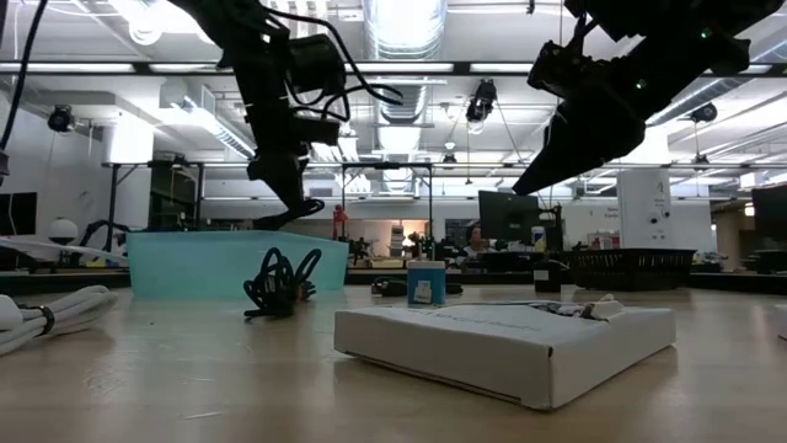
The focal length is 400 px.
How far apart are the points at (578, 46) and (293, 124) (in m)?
0.328
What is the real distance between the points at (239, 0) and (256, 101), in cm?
11.5
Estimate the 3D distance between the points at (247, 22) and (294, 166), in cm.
18.1
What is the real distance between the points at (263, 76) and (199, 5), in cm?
10.3
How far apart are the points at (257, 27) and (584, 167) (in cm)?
39.5
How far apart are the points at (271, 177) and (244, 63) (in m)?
0.144
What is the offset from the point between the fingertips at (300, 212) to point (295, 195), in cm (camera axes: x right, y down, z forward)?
-0.2, -2.3, -2.2
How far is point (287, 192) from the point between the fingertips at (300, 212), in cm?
3.9
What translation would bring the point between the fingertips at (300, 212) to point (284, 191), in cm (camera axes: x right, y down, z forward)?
-1.5, -2.8, -2.7
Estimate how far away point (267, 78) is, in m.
0.485
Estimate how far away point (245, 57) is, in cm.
47.4
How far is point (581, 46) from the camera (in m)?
0.336
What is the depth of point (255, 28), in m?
0.474
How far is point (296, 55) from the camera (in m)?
0.501
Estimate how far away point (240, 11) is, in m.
0.469
